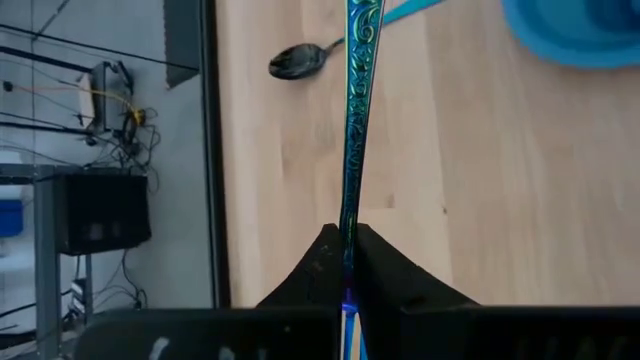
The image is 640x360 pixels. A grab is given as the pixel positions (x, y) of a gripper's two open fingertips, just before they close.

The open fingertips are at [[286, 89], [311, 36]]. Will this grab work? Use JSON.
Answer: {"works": true}

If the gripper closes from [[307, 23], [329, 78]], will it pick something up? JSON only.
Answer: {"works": false, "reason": "slips"}

